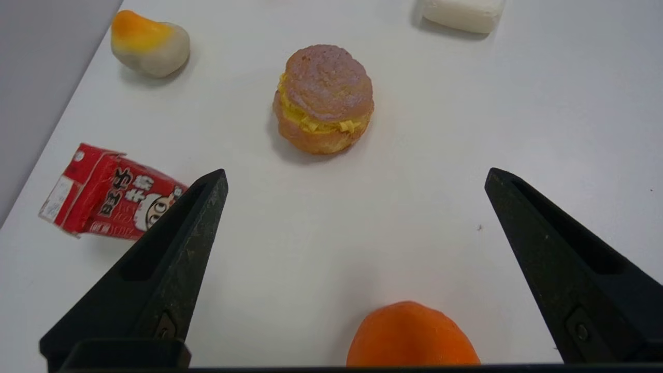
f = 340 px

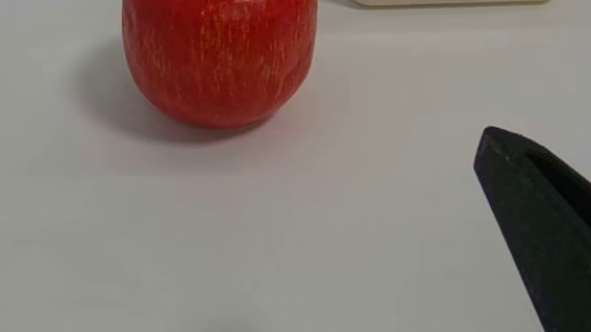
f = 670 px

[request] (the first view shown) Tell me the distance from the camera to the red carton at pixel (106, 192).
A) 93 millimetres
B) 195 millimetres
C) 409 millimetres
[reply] B
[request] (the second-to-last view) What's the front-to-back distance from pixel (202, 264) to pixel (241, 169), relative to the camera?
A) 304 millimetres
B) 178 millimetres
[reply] B
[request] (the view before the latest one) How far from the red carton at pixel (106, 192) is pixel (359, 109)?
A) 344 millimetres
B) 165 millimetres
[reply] B
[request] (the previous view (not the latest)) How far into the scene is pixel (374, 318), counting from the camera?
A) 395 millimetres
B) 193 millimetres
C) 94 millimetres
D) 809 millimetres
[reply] B
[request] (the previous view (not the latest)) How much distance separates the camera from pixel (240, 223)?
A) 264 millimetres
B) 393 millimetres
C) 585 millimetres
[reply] A
